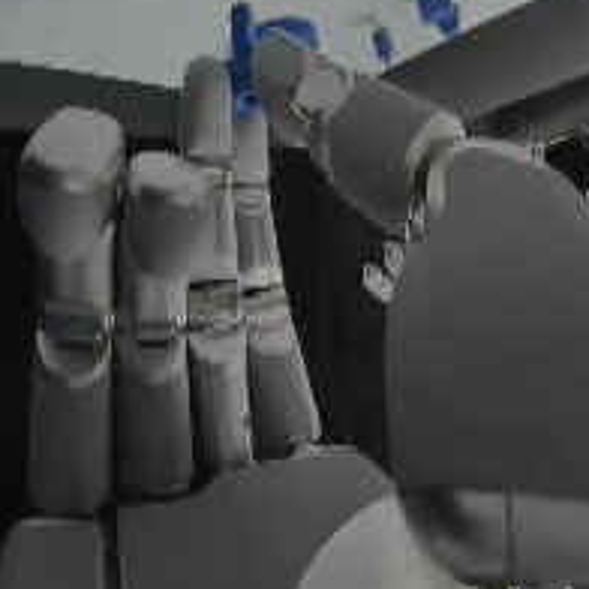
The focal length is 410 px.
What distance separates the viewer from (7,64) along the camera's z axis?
0.185 m

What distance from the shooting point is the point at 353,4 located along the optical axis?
0.231 m

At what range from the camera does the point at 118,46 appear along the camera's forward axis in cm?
20.7

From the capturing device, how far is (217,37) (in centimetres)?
23.1

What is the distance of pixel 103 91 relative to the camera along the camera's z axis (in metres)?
0.257

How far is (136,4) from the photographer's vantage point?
174 millimetres

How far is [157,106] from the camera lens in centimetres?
31.2
